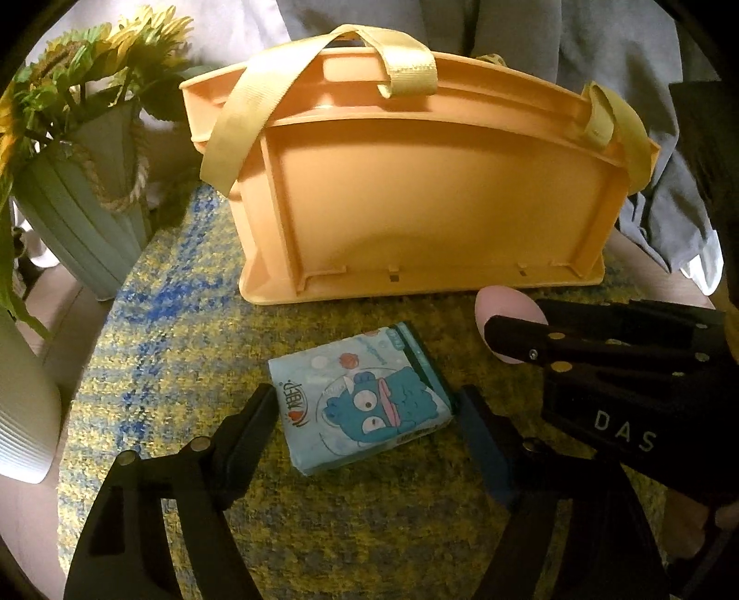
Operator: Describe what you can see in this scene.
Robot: A light-blue packet with a cartoon character on it lies on a woven yellow and blue cloth between the dark jaws of a gripper. Behind it is an orange plastic basket with yellow straps, and a second black gripper at the right is next to a pink egg-shaped object. Yellow flowers in a greenish-grey container stand at the left, and grey fabric hangs in the background.
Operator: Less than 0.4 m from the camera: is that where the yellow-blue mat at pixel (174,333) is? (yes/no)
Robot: Yes.
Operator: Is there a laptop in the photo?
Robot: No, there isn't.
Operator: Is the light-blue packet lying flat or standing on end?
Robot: The light-blue packet is lying flat on the cloth.
